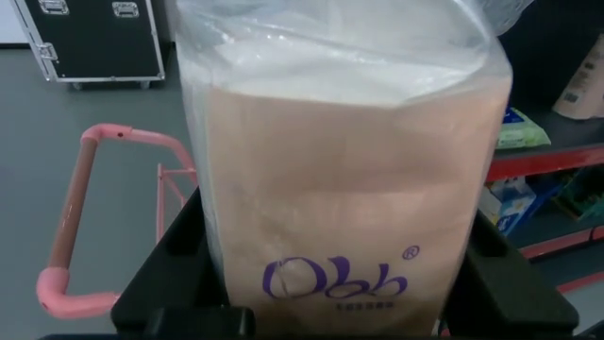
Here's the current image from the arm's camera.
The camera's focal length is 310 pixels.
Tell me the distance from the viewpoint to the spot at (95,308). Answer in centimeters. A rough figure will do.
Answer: 37 cm
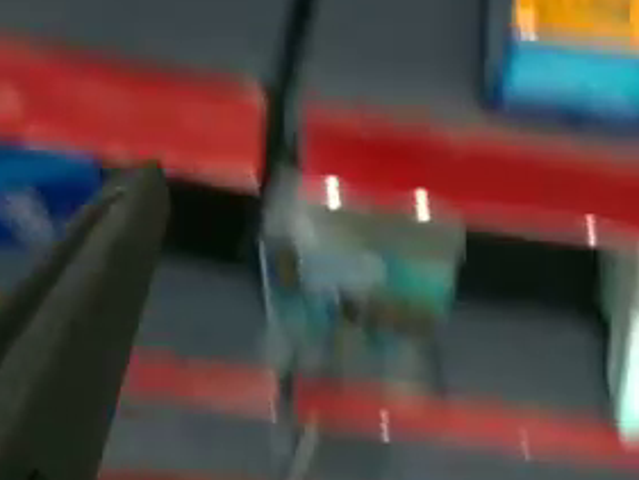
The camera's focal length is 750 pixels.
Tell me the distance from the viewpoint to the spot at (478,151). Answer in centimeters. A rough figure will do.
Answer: 29 cm
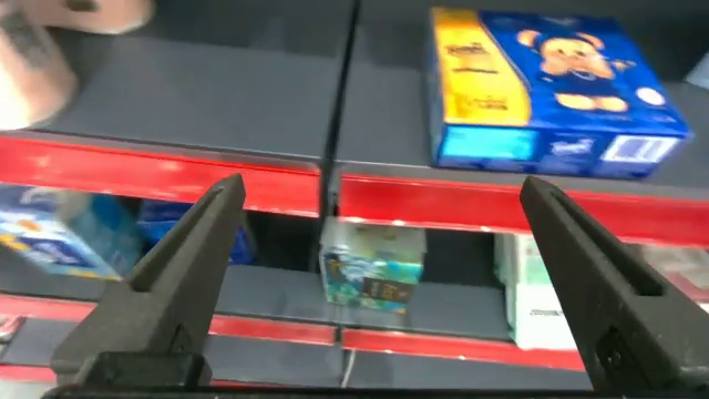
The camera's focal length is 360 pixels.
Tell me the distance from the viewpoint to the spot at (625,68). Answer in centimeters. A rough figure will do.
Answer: 27 cm
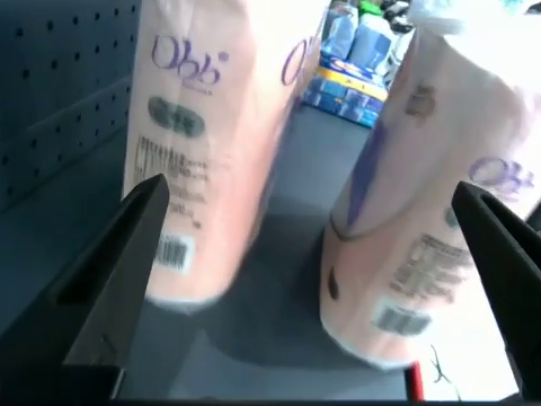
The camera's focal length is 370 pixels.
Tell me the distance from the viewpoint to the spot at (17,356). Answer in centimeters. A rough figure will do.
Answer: 7 cm
